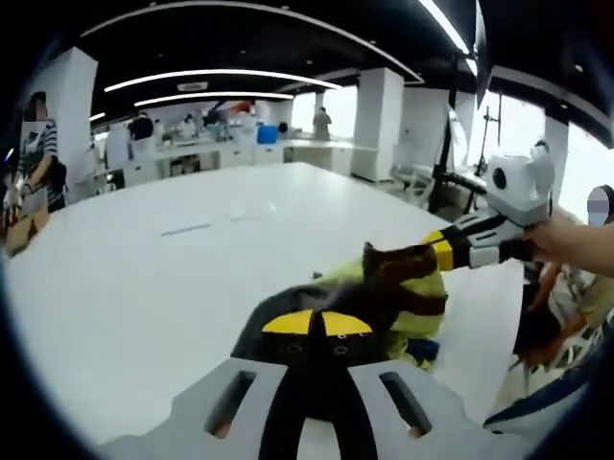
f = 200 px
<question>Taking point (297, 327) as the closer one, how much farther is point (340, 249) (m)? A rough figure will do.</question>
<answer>0.3</answer>
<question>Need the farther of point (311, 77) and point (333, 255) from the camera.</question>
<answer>point (311, 77)</answer>
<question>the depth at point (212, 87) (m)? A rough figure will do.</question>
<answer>4.6</answer>
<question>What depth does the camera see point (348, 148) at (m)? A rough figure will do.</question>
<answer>3.0</answer>
